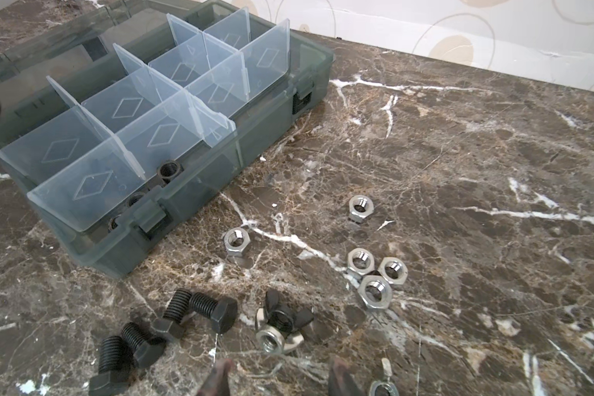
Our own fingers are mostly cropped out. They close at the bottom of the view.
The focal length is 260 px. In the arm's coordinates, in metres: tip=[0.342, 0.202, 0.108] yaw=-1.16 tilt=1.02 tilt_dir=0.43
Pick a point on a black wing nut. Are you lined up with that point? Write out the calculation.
Black wing nut: at (284, 311)
Where the gripper would land if lowered vertically: (282, 389)
Gap right in the image: about 0.002 m
Gap up in the image: about 0.044 m
Image right, in the arm's axes = (cos(yaw), sin(yaw)) = (cos(-1.16), sin(-1.16)) = (0.399, -0.917)
Image up, in the arm's axes = (-sin(yaw), cos(yaw)) = (0.917, 0.399)
Move = gap right * image right + gap up * image up = 0.002 * (0.399, -0.917) + 0.044 * (0.917, 0.399) = (0.041, 0.016) m
Goal = tip + move = (0.342, 0.202) + (0.041, 0.016) = (0.383, 0.218) m
Length of the move = sqrt(0.041^2 + 0.016^2) = 0.044 m
Lined up (within 0.02 m)? 0.044 >= 0.02, so no
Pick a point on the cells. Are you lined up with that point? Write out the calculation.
Cells: at (132, 107)
Where the gripper would land if lowered vertically: (282, 389)
Gap right in the image: about -0.153 m
Gap up in the image: about 0.234 m
Image right, in the arm's axes = (cos(yaw), sin(yaw)) = (cos(-1.16), sin(-1.16)) = (0.399, -0.917)
Image up, in the arm's axes = (-sin(yaw), cos(yaw)) = (0.917, 0.399)
Move = gap right * image right + gap up * image up = -0.153 * (0.399, -0.917) + 0.234 * (0.917, 0.399) = (0.154, 0.234) m
Goal = tip + move = (0.342, 0.202) + (0.154, 0.234) = (0.496, 0.436) m
Length of the move = sqrt(0.154^2 + 0.234^2) = 0.280 m
Lined up (within 0.02 m)? 0.280 >= 0.02, so no
